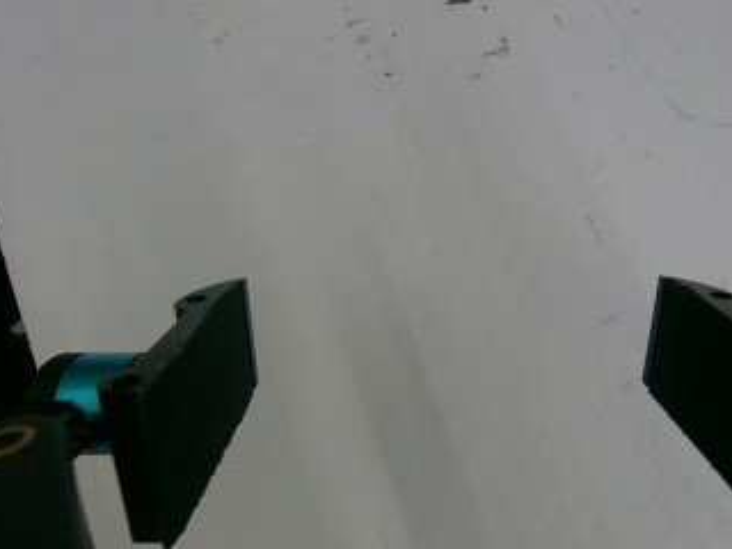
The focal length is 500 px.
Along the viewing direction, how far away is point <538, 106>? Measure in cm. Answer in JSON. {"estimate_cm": 22.5}
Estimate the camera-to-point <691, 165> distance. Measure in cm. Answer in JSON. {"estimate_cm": 21.5}
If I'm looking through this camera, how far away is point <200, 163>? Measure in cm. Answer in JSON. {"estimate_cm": 22.7}
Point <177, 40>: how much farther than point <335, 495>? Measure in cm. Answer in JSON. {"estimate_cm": 4.9}
